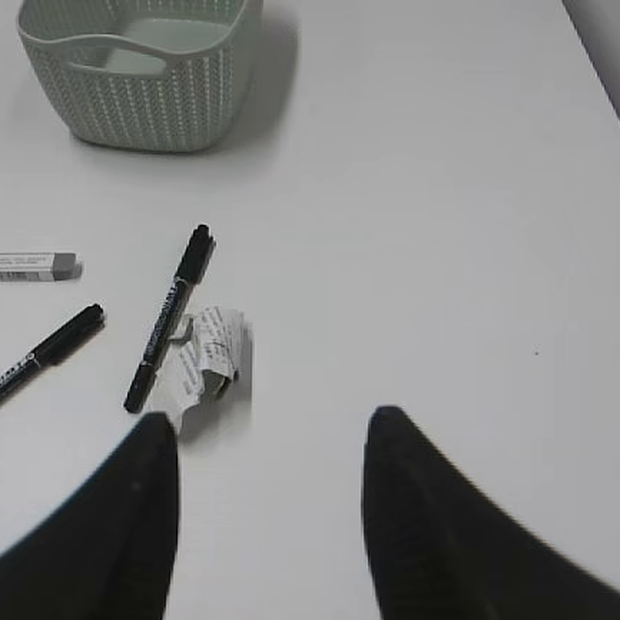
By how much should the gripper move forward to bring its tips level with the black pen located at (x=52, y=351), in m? Estimated 0.258 metres.
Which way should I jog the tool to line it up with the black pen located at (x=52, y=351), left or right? Hmm, left.
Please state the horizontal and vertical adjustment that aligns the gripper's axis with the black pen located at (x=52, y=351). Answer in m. The gripper should go 0.121 metres to the left and 0.109 metres down.
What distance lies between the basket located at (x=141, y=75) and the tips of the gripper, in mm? I'd put it at 381 millimetres.
